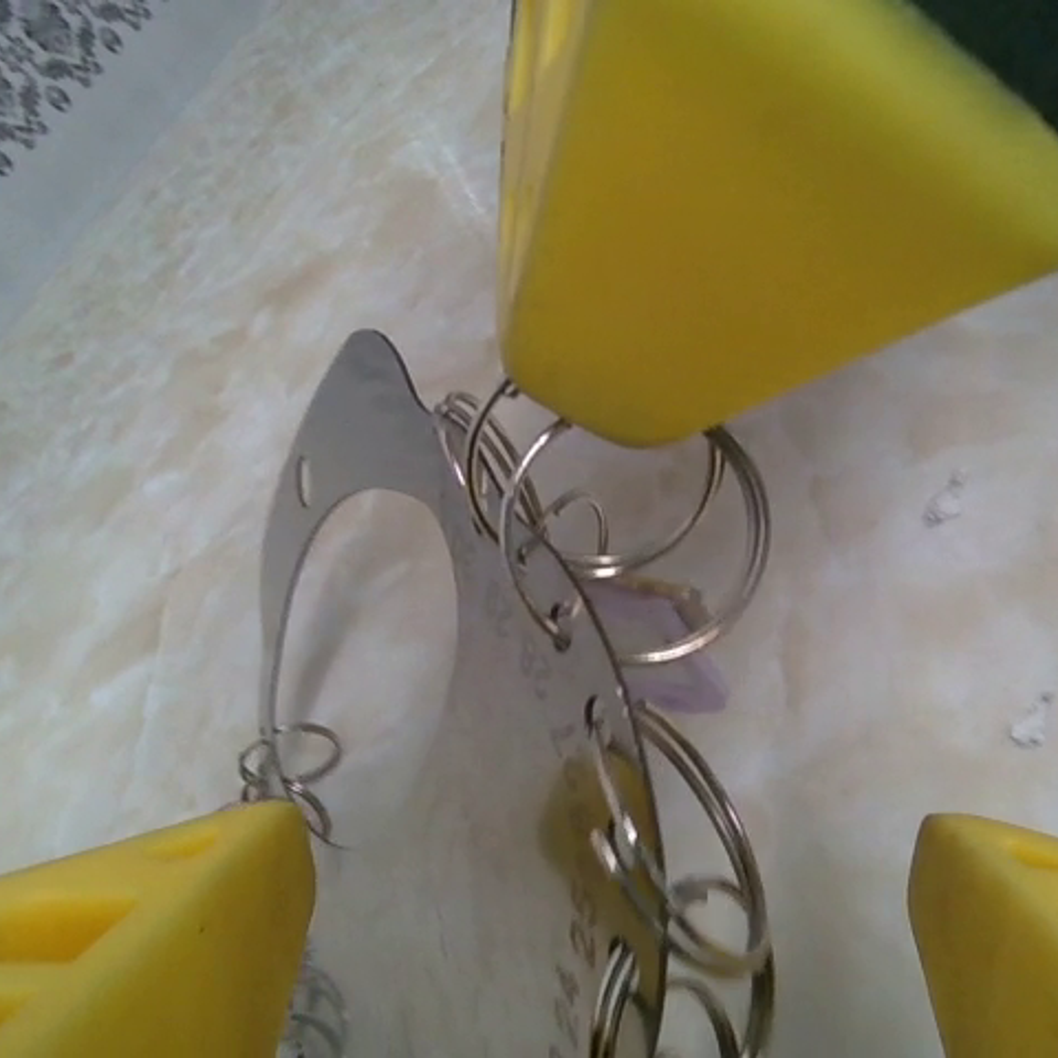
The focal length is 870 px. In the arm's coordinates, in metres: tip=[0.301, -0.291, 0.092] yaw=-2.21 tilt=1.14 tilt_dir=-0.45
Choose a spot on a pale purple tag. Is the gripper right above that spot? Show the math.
Pale purple tag: at (635, 616)
Spot straight below the gripper: (778, 982)
Gap right in the image ≈ -0.025 m
Gap up in the image ≈ 0.080 m
Image right, in the arm's axes = (cos(yaw), sin(yaw)) = (cos(-2.21), sin(-2.21)) = (-0.597, -0.803)
Image up, in the arm's axes = (-sin(yaw), cos(yaw)) = (0.803, -0.597)
Move = gap right × image right + gap up × image up = -0.025 × (-0.597, -0.803) + 0.080 × (0.803, -0.597) = (0.079, -0.028) m
Goal = tip + move = (0.301, -0.291) + (0.079, -0.028) = (0.380, -0.319) m
Length of the move = √(0.079² + (-0.028)²) = 0.084 m
Lined up (within 0.02 m)? 0.084 ≥ 0.02, so no
